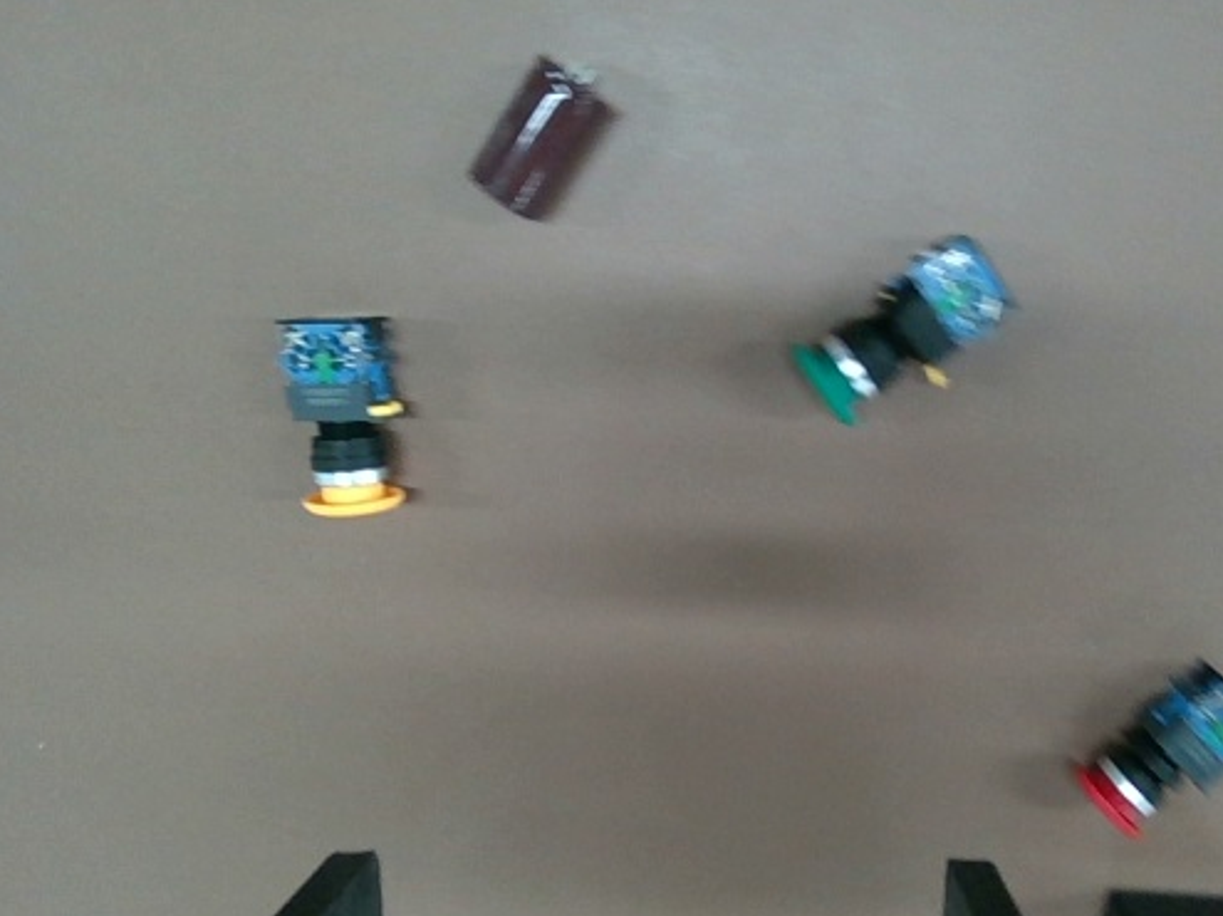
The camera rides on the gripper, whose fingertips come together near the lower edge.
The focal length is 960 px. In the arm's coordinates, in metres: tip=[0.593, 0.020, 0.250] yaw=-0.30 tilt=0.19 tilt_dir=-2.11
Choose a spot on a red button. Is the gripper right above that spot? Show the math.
Red button: pixel (1174, 753)
Going straight down, the gripper lands at: (729, 493)
Gap right in the picture: about 0.192 m
Gap up in the picture: about -0.109 m
Picture right, in the arm's axes = (cos(yaw), sin(yaw)) = (cos(-0.30), sin(-0.30)) = (0.955, -0.296)
Picture up, in the arm's axes = (-sin(yaw), cos(yaw)) = (0.296, 0.955)
Move = gap right * picture right + gap up * picture up = 0.192 * (0.955, -0.296) + (-0.109) * (0.296, 0.955) = (0.151, -0.161) m
Goal = tip + move = (0.593, 0.020) + (0.151, -0.161) = (0.744, -0.141) m
Length of the move = sqrt(0.151^2 + (-0.161)^2) = 0.221 m
Lined up (within 0.02 m)? 0.221 >= 0.02, so no
